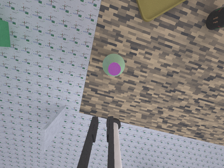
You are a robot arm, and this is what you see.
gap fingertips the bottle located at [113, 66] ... 0.127 meters
